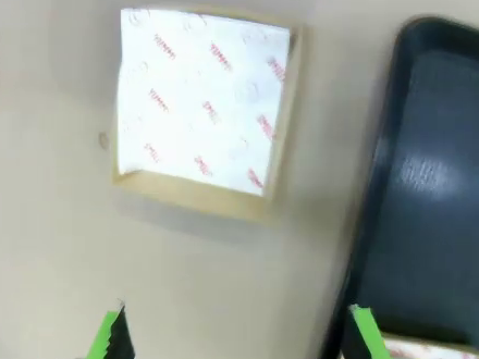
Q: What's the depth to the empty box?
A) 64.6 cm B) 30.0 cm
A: B)
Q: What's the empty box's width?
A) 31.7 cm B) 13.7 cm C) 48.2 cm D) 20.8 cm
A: B)
